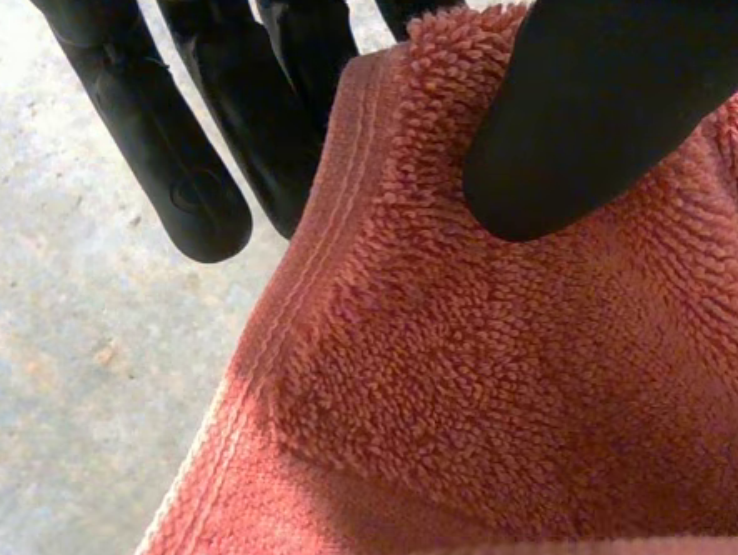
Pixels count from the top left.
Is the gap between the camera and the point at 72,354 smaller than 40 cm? No.
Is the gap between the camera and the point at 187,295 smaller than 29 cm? No.
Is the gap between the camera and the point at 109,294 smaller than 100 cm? Yes.
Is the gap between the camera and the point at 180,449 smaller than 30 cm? No.
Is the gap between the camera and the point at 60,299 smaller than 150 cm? Yes.
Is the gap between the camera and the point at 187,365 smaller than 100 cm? Yes.
